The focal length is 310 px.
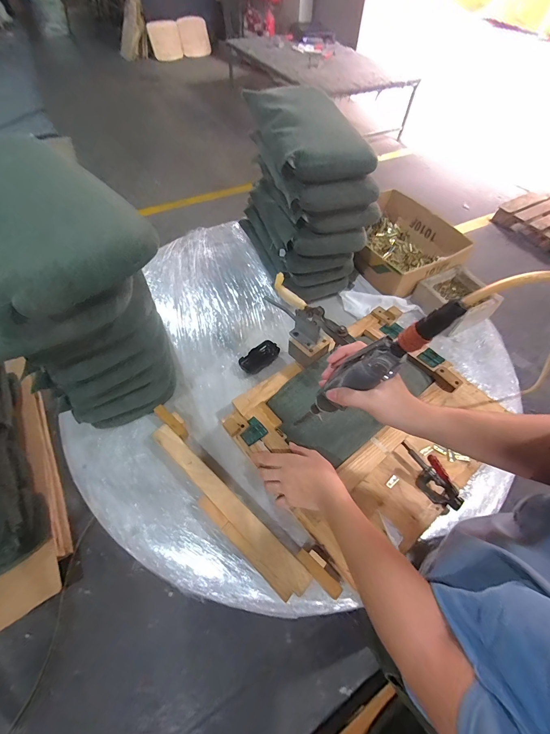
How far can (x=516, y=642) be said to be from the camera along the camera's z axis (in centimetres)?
20.9

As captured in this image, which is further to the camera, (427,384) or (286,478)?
(427,384)

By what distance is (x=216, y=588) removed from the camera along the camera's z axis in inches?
21.49

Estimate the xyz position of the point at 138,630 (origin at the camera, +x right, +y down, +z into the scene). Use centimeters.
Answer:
(-50.9, 98.1, 116.2)

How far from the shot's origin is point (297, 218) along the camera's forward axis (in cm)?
73.3

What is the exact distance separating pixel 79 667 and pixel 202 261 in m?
1.44

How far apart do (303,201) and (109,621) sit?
5.033 feet

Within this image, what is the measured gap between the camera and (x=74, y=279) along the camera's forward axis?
360 millimetres

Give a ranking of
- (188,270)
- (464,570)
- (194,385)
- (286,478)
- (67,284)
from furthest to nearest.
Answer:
(188,270)
(194,385)
(286,478)
(67,284)
(464,570)

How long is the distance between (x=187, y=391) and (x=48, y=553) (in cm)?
96.4

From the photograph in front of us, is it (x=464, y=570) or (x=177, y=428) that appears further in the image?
(x=177, y=428)

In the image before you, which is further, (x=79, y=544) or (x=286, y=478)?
(x=79, y=544)

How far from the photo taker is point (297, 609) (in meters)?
0.54

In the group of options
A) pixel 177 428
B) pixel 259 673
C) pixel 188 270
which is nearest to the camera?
pixel 177 428

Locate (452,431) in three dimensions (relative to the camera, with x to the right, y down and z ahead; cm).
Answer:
(22.8, 8.3, 40.2)

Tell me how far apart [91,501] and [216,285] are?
651 mm

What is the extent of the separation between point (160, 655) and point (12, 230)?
1.42 metres

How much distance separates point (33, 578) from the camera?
110.1cm

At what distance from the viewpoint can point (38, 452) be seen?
1297mm

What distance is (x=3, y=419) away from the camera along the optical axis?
1.18 meters

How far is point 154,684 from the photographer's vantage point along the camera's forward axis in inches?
42.58

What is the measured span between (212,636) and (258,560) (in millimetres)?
957

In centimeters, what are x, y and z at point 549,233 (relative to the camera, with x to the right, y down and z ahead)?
(181.4, -88.2, 206.2)
